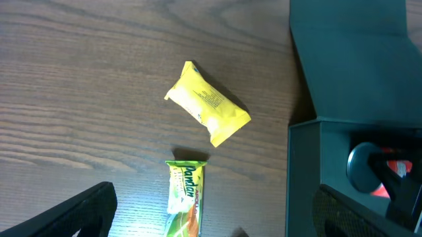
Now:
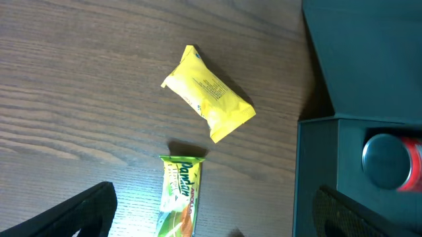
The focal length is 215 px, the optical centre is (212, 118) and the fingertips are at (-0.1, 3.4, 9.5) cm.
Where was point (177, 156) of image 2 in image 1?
[181, 161]
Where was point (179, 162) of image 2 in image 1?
[183, 166]
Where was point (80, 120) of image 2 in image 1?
[93, 133]
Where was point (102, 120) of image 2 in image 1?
[112, 132]
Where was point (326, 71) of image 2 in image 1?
[309, 78]
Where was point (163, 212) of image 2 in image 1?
[171, 214]
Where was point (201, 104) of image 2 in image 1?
[201, 113]
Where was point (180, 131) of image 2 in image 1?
[183, 138]
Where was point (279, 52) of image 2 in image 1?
[269, 63]
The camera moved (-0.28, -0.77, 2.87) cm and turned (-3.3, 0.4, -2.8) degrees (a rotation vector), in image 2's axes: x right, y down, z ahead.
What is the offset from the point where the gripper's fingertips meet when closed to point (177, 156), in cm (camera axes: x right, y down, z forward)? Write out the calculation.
Match in image 1: (181, 161)
Lens distortion: small
With the camera's turn undone = (181, 161) rotated by (3.3, -0.4, 2.8) degrees = (178, 147)
Shift in y = 147 - 156 = -9 px, too small to triangulate
Depth by eye ≈ 25.7 cm
Right of the camera = (x - centre x) × depth / focal length = (177 - 212) × 25.7 / 215 = -4.2 cm
Down from the camera = (y - centre y) × depth / focal length = (156 - 118) × 25.7 / 215 = 4.5 cm
Offset = (right, down, depth) - fingertips = (-4.2, 4.5, 25.7) - (-0.1, 3.4, 9.5) = (-4.1, 1.1, 16.2) cm
Would the fingertips close on that exact spot? no
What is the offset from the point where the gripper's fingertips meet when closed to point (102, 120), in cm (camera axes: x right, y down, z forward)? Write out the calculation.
Match in image 1: (112, 132)
Lens distortion: small
With the camera's turn undone = (112, 132) rotated by (3.3, -0.4, 2.8) degrees = (110, 115)
Shift in x = 110 - 102 = 8 px, too small to triangulate
Depth by eye ≈ 27.4 cm
Right of the camera ≈ -14.2 cm
Down from the camera ≈ 0.3 cm
Offset = (right, down, depth) - fingertips = (-14.2, 0.3, 27.4) - (-0.1, 3.4, 9.5) = (-14.1, -3.1, 17.9) cm
Would the fingertips close on that exact spot? no
